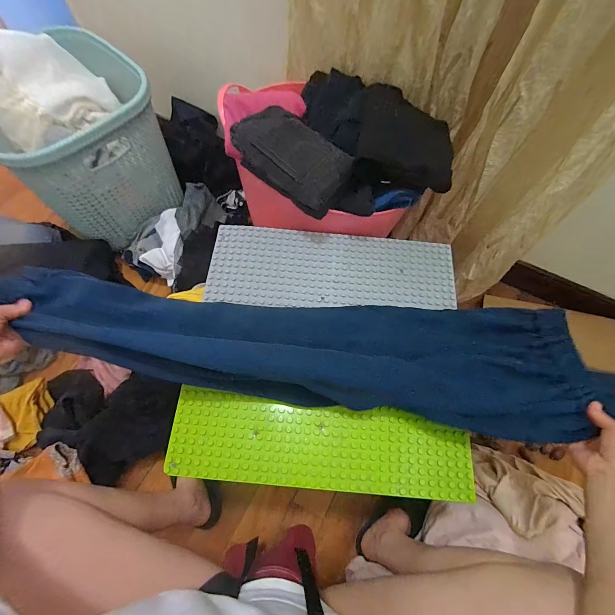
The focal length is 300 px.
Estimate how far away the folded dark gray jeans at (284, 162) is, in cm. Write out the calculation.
Endpoints: (235, 123), (338, 200)
Actual size ≈ 25.3 cm
Apparent size = √((338 − 235)² + (200 − 123)²) = 129 px
Distance = focal length × actual size / apparent size = 300 × 25.3 / 129 = 58.8 cm
